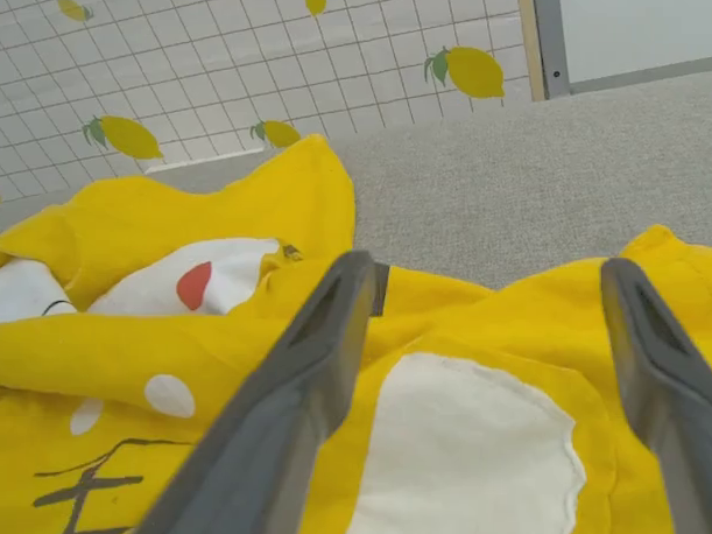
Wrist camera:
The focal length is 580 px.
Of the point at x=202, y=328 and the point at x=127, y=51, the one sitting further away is the point at x=127, y=51.
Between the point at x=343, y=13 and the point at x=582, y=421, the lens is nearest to the point at x=582, y=421.
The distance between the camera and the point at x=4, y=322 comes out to twenty-seven centimetres.
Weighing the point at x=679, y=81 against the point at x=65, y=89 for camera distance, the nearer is the point at x=679, y=81.
